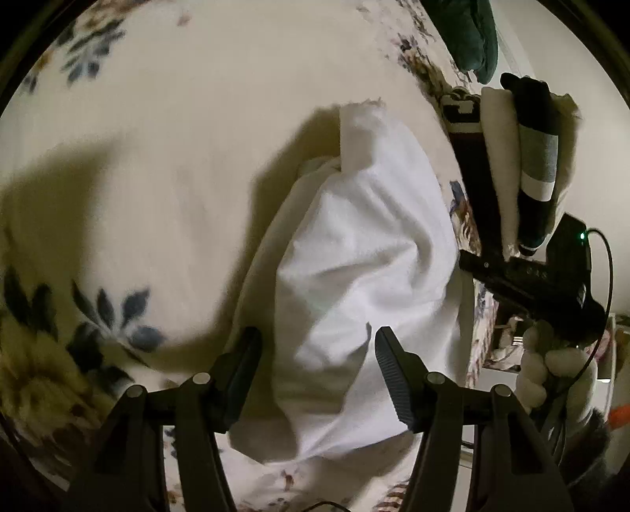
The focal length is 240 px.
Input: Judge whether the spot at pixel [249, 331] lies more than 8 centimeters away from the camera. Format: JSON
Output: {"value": true}
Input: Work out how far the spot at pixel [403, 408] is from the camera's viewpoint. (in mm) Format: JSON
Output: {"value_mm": 73}
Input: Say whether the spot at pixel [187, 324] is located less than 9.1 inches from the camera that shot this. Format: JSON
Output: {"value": true}
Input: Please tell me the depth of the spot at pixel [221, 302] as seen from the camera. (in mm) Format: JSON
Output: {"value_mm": 106}
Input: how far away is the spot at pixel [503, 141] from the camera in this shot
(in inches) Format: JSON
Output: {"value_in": 9.4}
